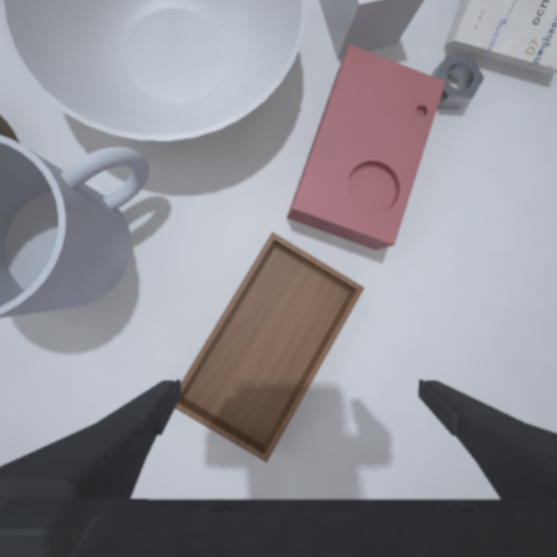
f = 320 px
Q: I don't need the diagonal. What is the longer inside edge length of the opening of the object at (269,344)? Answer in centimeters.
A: 12.2
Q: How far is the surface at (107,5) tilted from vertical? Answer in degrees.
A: 53
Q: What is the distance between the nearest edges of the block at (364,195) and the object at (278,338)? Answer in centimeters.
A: 1.7
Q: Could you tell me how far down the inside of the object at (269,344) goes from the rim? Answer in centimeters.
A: 1.3
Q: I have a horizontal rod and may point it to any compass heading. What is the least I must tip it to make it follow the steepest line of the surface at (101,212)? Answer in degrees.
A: 90
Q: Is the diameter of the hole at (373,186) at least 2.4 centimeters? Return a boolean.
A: true
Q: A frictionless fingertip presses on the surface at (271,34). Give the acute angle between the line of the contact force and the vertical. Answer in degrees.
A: 51
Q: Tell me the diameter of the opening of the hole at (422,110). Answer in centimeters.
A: 0.8
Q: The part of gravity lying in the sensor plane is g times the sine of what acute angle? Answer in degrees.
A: 6
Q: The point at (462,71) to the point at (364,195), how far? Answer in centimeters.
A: 13.0
